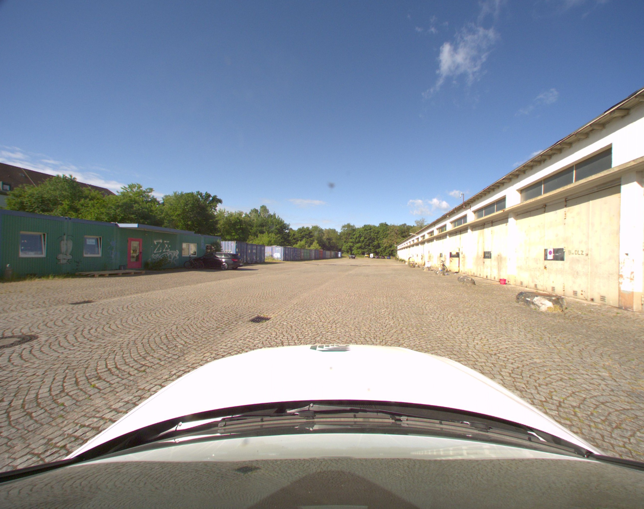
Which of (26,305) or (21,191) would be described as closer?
(26,305)

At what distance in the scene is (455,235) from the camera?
2244cm

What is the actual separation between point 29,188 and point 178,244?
5074cm

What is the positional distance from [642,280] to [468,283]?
20.1 ft

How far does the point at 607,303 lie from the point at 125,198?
4770cm

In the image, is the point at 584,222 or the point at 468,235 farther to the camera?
the point at 468,235

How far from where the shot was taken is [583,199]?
8233 mm

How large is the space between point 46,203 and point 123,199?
70.8ft

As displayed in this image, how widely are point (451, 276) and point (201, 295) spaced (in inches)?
638

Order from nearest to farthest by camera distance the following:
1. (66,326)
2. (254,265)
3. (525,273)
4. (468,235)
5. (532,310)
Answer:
(66,326), (532,310), (525,273), (468,235), (254,265)

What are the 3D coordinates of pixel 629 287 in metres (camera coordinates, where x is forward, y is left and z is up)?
(6.53, -8.21, -0.92)

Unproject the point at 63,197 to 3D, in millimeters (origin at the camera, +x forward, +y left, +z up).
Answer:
(43411, 47410, 9804)

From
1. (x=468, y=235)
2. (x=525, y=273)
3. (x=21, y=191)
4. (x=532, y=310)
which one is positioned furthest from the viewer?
(x=21, y=191)

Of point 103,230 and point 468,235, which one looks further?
point 468,235

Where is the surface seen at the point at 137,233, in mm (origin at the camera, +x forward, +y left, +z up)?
(16418, 12883, 1332)

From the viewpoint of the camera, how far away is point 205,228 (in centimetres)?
4943

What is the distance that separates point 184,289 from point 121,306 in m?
3.30

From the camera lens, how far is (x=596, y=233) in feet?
25.2

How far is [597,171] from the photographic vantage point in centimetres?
775

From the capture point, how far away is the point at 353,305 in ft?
24.5

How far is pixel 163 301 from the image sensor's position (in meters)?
7.52

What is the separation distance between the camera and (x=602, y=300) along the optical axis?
24.4 ft

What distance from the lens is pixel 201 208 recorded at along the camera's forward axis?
50.0m
